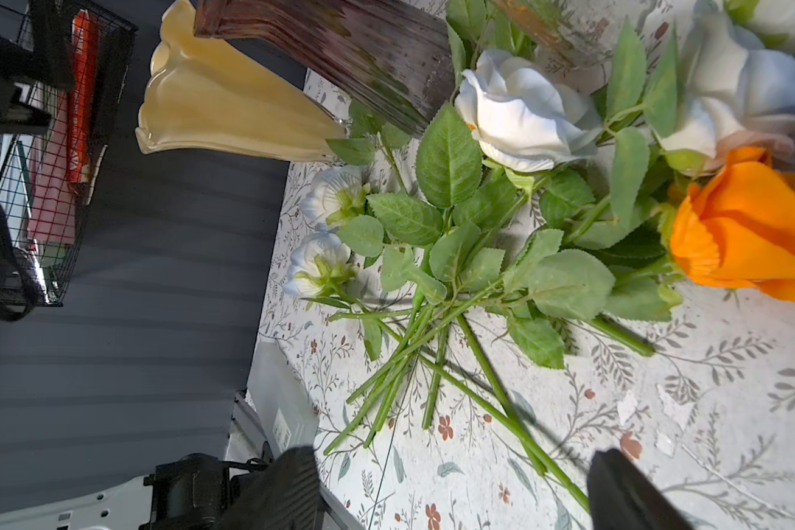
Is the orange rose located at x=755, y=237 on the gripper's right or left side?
right
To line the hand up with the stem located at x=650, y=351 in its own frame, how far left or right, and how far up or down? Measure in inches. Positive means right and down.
4.1, 2.5
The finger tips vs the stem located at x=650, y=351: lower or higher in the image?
Lower.
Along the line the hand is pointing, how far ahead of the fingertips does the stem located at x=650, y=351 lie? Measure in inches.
4.3
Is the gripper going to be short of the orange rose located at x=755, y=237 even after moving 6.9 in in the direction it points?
No.
